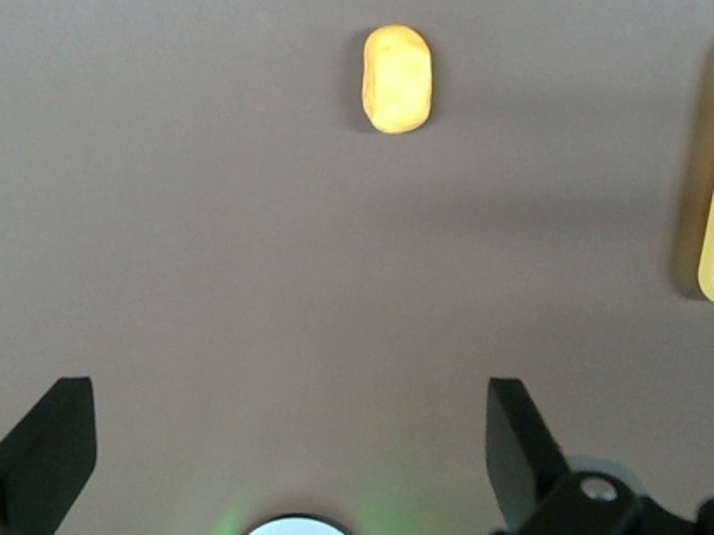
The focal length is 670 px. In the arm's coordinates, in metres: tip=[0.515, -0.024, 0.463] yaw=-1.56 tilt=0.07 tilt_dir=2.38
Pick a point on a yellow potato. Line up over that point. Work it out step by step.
Yellow potato: at (394, 52)
Where the gripper would land: (348, 169)
Gap right in the image ≈ 0.042 m
Gap up in the image ≈ 0.104 m
Image right, in the arm's axes = (cos(yaw), sin(yaw)) = (cos(-1.56), sin(-1.56)) = (0.011, -1.000)
Image up, in the arm's axes = (-sin(yaw), cos(yaw)) = (1.000, 0.011)
Move = gap right * image right + gap up * image up = 0.042 * (0.011, -1.000) + 0.104 * (1.000, 0.011) = (0.104, -0.041) m
Target = tip + move = (0.515, -0.024) + (0.104, -0.041) = (0.619, -0.065) m
Length of the move = sqrt(0.104^2 + (-0.041)^2) = 0.112 m
Lined up already (within 0.02 m)? 0.112 >= 0.02, so no
